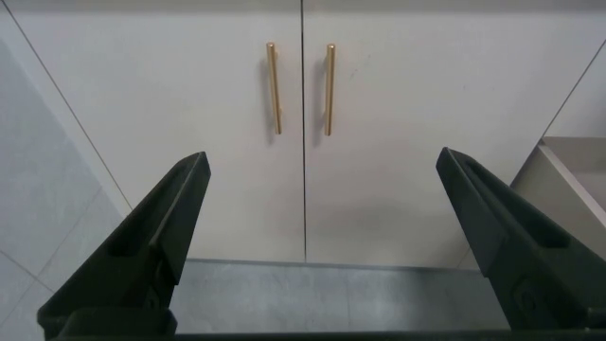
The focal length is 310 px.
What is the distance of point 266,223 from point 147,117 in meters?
0.323

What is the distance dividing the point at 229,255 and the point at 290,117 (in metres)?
0.446

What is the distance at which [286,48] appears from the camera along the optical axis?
0.412 meters

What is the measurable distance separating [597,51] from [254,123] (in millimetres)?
487

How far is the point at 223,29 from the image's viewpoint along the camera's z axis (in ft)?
1.304

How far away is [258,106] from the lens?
478mm

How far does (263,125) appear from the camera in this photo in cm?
50.3

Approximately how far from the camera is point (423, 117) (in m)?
0.486

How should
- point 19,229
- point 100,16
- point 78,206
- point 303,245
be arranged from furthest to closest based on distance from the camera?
point 303,245, point 78,206, point 19,229, point 100,16

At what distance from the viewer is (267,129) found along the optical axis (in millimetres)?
508

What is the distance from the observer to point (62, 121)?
53.0cm

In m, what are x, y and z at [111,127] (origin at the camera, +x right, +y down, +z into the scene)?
(-0.318, -0.079, 0.518)

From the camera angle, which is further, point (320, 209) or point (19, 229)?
point (320, 209)

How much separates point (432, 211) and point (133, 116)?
59.5 centimetres

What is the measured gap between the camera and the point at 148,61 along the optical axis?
1.413ft

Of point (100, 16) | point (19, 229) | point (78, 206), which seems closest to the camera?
point (100, 16)

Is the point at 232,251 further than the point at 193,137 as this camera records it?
Yes

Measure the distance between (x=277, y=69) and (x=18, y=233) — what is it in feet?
1.536

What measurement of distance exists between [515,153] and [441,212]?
18.3 centimetres

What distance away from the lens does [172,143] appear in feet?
1.757

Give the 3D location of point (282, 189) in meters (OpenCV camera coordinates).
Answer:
(-0.035, 0.030, 0.610)

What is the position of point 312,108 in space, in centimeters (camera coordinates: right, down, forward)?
(1.9, -10.2, 47.7)

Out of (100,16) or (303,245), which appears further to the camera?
(303,245)
